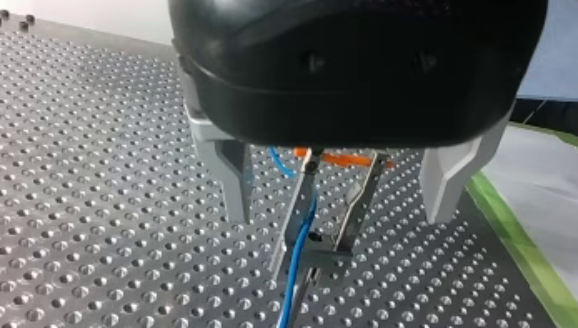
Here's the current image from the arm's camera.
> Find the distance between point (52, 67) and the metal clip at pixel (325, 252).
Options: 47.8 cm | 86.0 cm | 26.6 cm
47.8 cm
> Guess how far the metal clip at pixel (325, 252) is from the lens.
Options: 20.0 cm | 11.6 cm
20.0 cm
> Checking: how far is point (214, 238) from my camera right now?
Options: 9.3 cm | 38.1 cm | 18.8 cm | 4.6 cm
38.1 cm
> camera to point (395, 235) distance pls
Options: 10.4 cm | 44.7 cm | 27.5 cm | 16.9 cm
44.7 cm
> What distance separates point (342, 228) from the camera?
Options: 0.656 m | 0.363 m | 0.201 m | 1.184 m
0.201 m
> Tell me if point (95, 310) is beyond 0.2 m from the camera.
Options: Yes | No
Yes
